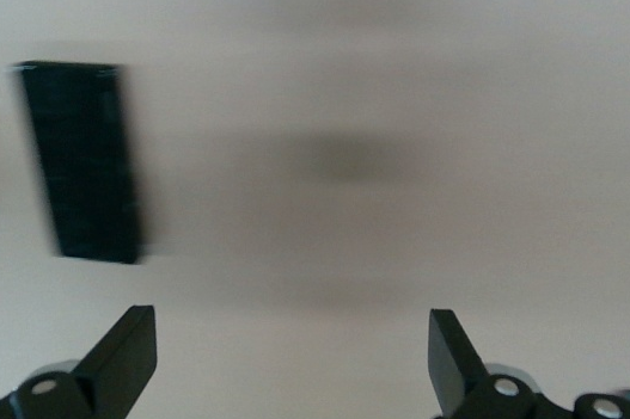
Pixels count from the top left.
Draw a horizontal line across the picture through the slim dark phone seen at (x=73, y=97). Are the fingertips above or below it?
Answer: The fingertips appear below the slim dark phone seen at (x=73, y=97) in the picture.
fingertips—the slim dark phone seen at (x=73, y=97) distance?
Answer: The slim dark phone seen at (x=73, y=97) is 9.4 in away.
